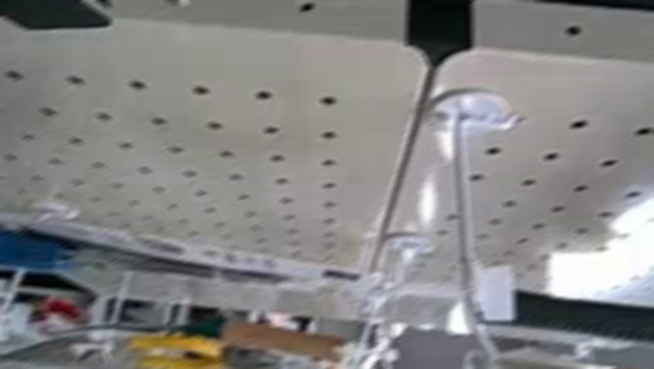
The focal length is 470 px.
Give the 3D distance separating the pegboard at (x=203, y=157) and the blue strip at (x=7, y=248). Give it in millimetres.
115 mm
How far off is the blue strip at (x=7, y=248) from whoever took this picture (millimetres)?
181 mm
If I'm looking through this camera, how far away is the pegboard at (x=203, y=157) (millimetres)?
276 mm
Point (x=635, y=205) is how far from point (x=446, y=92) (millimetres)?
156 mm
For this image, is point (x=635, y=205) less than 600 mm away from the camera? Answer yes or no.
Yes
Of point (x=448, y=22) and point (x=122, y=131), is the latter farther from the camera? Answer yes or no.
Yes
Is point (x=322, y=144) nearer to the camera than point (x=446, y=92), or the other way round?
Point (x=446, y=92)
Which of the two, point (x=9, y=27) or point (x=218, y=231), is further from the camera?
Point (x=218, y=231)
